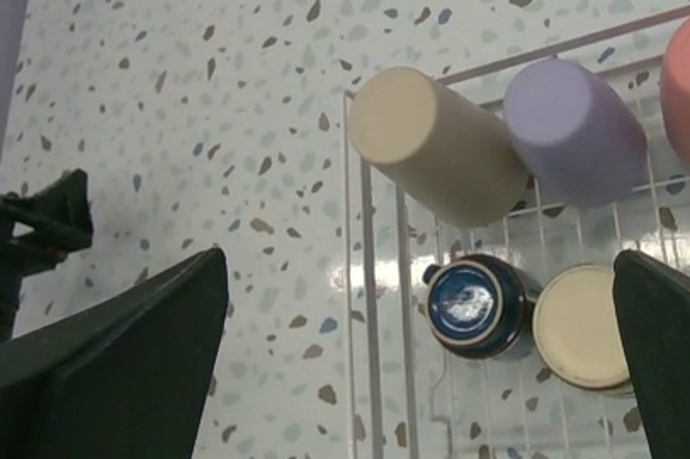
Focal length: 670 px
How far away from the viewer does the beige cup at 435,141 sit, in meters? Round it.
The beige cup at 435,141 sits about 0.38 meters away.
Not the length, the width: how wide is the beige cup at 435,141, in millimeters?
Approximately 69 millimeters.
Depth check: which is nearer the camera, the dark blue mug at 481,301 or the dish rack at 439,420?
That's the dark blue mug.
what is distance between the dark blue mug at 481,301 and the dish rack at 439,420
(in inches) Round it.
Around 7 inches.
